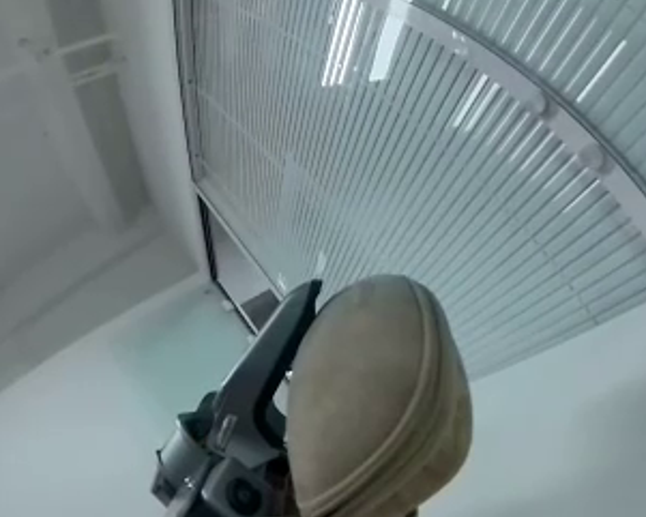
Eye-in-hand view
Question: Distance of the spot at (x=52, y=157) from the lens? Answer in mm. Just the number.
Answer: 2055

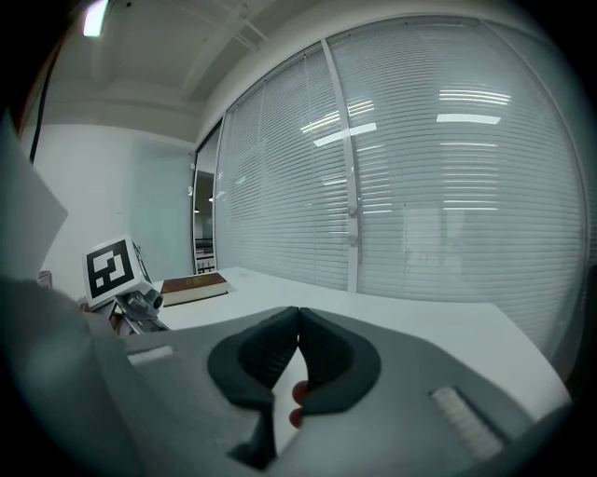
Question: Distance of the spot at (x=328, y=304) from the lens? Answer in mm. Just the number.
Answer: 410

